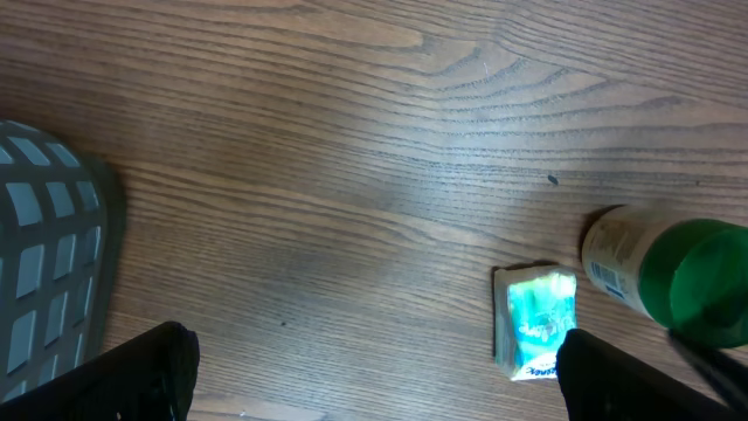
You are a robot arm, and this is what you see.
The teal plastic packet at pixel <533, 290> has a width of 0.05 m.
End to end, the teal plastic packet at pixel <533, 290> spans about 0.07 m.
Along the camera's viewing axis, the grey basket at pixel <55, 223> is 0.18 m out.
From the viewpoint of this photo, the teal plastic packet at pixel <533, 290> is 0.25 m away.
